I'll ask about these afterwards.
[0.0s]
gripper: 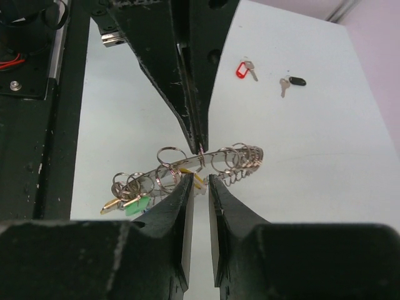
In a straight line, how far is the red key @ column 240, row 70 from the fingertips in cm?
The gap between the jaw tips and the red key @ column 240, row 70 is about 42.9 centimetres.
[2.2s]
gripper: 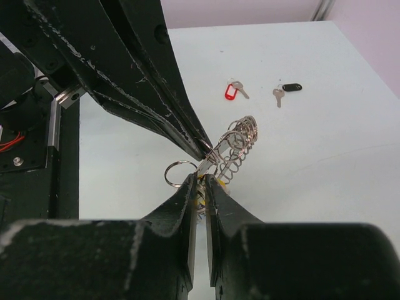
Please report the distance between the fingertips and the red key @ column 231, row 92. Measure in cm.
The gap from the gripper tips to the red key @ column 231, row 92 is around 40.6 centimetres.
